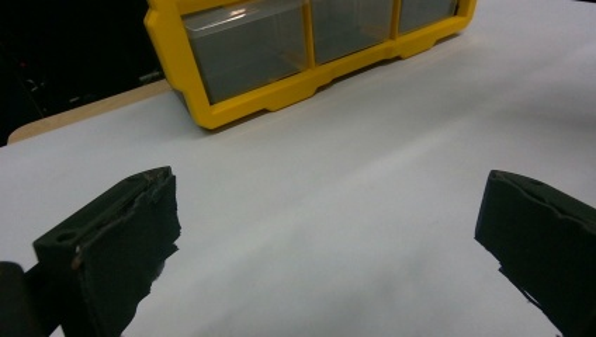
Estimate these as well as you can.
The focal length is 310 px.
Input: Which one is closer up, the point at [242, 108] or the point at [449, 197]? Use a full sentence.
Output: Comparing how far the point at [242, 108] and the point at [449, 197] are from the camera, the nearer is the point at [449, 197].
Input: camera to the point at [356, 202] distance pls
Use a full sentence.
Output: The point at [356, 202] appears at a camera distance of 21.8 centimeters.
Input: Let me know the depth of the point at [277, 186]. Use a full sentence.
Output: The distance between the lens and the point at [277, 186] is 23.8 centimeters.
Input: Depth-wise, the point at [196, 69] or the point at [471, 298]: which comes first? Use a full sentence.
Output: Of the point at [196, 69] and the point at [471, 298], the camera is closer to the point at [471, 298].
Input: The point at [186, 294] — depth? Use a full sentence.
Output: The point at [186, 294] is at a depth of 17.9 centimeters.
